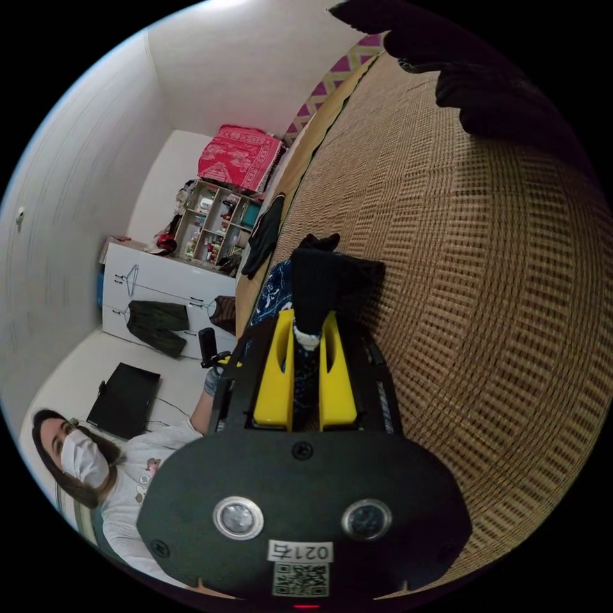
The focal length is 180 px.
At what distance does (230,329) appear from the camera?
240.7cm

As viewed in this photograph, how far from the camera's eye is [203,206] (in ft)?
7.106

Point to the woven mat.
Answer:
(479, 287)

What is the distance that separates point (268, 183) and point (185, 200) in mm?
1239

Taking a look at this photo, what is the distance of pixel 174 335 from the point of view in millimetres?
2116

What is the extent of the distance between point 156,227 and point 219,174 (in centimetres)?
134.1

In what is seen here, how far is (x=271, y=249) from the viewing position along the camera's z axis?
0.644 m

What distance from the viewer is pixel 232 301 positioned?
2270mm

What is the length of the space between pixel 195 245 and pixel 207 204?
651 millimetres

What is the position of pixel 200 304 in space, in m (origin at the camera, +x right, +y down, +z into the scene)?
(-1.428, -0.093, 2.174)

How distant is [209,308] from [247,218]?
1.415m

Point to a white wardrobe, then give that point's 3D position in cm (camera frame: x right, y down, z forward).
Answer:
[159, 297], at (-194.1, -18.3, 190.7)

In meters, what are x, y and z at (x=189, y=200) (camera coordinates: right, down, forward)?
(-1.699, -1.599, 1.994)

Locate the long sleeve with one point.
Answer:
(325, 281)

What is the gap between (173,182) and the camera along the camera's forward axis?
6.404 feet

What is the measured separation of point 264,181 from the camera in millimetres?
2004

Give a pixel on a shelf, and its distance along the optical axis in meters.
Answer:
(213, 232), 2.269 meters

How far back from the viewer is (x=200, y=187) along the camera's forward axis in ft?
6.697
